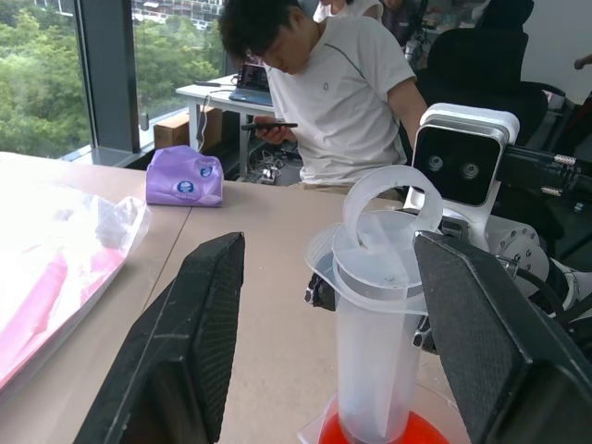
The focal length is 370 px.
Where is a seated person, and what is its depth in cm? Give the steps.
Pixel: (342, 92)
Endpoints: (272, 99), (402, 51)
Apparent span = sqrt((402 - 272)^2 + (99 - 51)^2) = 139 px
Physical span ≈ 37.1 cm
Distance = focal length * physical span / apparent span = 370 * 37.1 / 139 = 98.8 cm
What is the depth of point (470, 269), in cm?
7.3
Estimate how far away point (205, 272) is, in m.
0.075
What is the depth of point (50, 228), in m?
0.458
